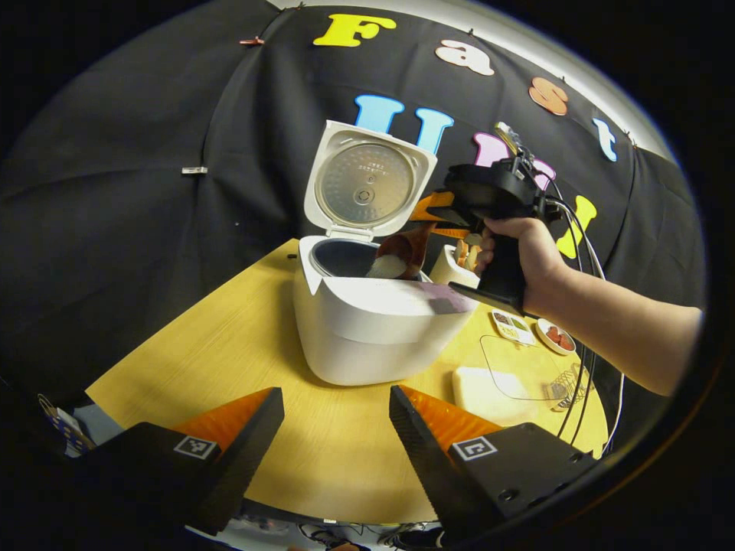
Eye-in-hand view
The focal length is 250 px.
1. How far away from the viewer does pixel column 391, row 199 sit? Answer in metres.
about 0.496 m
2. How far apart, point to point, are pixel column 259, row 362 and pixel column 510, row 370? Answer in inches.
about 22.0 in
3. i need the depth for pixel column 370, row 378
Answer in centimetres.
about 32.7 cm
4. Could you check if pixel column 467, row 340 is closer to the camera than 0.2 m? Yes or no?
no
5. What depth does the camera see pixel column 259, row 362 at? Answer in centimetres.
about 33.2 cm
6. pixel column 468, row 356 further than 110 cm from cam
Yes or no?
no
